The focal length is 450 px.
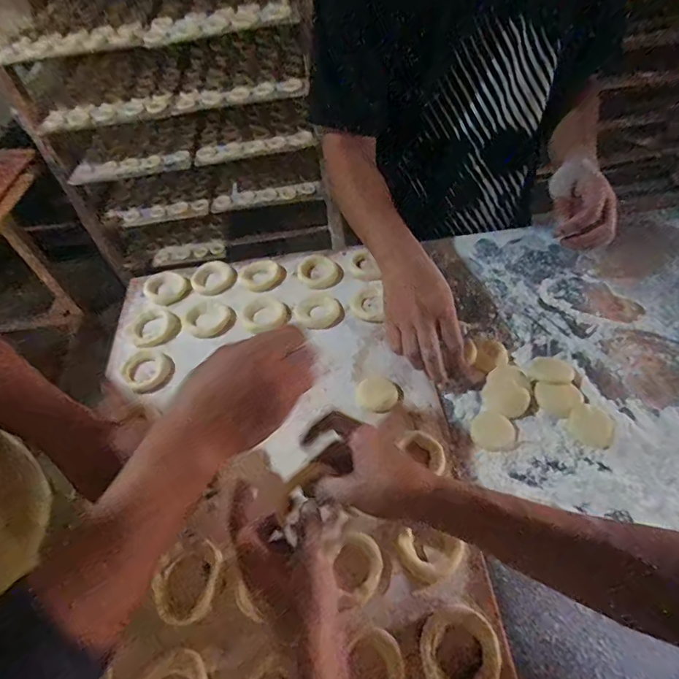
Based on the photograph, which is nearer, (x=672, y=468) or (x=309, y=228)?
(x=672, y=468)

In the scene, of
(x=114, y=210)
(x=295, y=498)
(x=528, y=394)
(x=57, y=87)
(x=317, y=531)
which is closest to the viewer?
(x=317, y=531)

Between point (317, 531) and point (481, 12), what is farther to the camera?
point (481, 12)

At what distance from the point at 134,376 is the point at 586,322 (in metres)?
0.586

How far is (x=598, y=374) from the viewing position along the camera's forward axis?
53.4 cm

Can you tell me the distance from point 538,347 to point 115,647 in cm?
54.3

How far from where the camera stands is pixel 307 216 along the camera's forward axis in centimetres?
172.7

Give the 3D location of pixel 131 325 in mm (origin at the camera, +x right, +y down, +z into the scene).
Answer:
(-291, -19, 633)

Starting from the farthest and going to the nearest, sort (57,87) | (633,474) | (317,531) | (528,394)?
(57,87) > (528,394) > (633,474) > (317,531)

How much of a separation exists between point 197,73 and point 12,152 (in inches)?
27.32

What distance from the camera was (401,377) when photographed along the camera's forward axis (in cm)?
54.4

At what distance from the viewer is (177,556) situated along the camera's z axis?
43.6cm

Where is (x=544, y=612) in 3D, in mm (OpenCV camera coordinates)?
(178, 238, 393)

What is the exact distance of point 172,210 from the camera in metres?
1.731

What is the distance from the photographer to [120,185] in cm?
167.2

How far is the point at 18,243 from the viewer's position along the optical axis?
5.141ft

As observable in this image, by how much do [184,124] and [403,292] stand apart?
159.3cm

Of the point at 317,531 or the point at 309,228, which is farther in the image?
the point at 309,228

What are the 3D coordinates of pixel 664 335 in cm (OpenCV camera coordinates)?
(40.2, -0.5, 55.9)

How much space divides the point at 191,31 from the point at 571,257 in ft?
4.217

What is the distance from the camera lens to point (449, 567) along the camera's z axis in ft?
1.346

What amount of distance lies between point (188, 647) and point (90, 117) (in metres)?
1.664

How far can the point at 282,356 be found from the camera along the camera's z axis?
0.398 m
